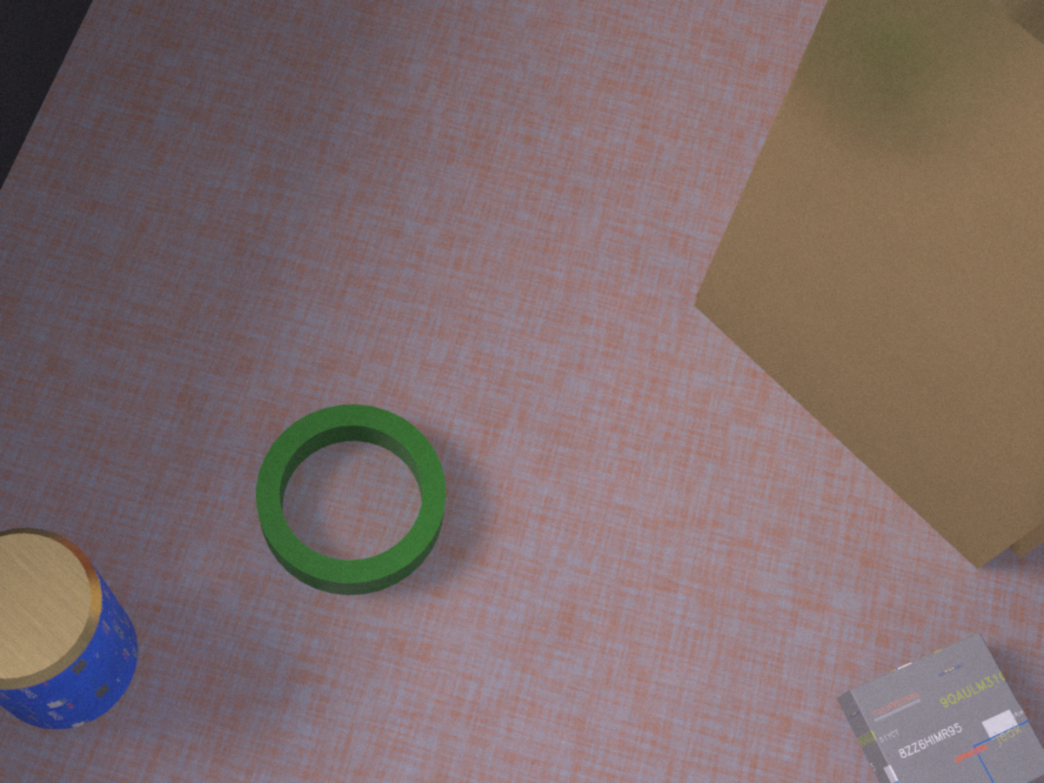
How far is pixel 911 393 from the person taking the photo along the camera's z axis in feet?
2.379

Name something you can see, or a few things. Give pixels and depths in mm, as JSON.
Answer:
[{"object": "can", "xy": [59, 633], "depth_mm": 621}]

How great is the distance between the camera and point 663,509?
0.787 meters

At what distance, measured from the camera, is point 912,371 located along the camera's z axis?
712mm

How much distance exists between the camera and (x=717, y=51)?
3.002ft

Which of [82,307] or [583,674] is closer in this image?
[583,674]

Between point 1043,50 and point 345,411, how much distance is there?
0.406 m

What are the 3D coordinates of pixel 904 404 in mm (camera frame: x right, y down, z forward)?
(201, 7, 737)

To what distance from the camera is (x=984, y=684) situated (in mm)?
738

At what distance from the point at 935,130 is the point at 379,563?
35.1 centimetres

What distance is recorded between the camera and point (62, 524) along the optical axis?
753 millimetres

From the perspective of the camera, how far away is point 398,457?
0.785 meters

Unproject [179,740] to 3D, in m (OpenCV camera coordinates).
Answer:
(-0.174, 0.178, 0.714)

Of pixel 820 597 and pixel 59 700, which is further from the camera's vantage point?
pixel 820 597

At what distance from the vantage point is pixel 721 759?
28.93 inches

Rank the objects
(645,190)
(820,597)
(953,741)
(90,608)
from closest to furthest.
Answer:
1. (90,608)
2. (953,741)
3. (820,597)
4. (645,190)

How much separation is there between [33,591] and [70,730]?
11.8cm

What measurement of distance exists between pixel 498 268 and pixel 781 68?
0.791 ft
